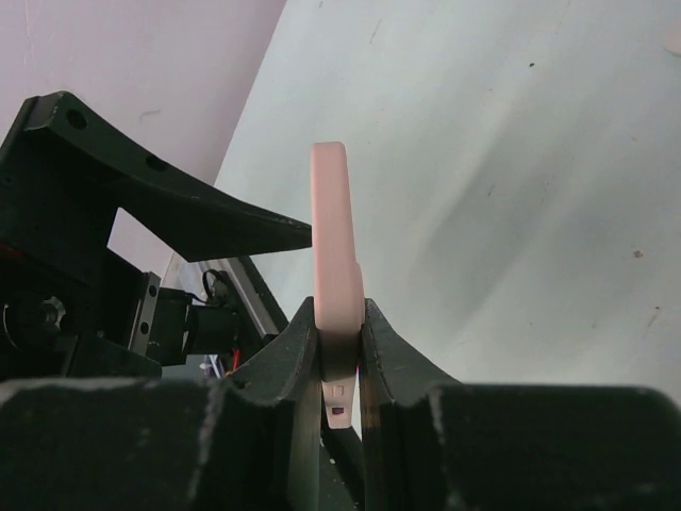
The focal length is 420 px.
[request] Say the depth of point (412, 351).
[reply] Approx. 9.4 centimetres.
[request] What's the difference between how far point (611, 72) is and how far point (36, 164) is from the camera?
[reply] Approx. 9.3 centimetres.
[request] Point (179, 369) vs point (528, 217): is the first one nearer the camera? Yes or no?
[reply] No.
